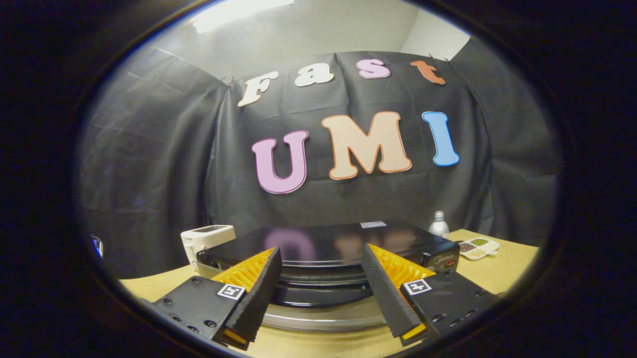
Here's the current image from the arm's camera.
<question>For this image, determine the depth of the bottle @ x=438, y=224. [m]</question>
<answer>Approx. 0.34 m</answer>
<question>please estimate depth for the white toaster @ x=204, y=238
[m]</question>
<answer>Approx. 0.38 m</answer>
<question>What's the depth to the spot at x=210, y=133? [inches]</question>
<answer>Approx. 33 in</answer>
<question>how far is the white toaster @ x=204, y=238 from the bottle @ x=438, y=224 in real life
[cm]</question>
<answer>Approx. 68 cm</answer>
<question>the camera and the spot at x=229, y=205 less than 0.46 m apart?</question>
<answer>No</answer>
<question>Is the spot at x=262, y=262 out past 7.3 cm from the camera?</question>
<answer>Yes</answer>
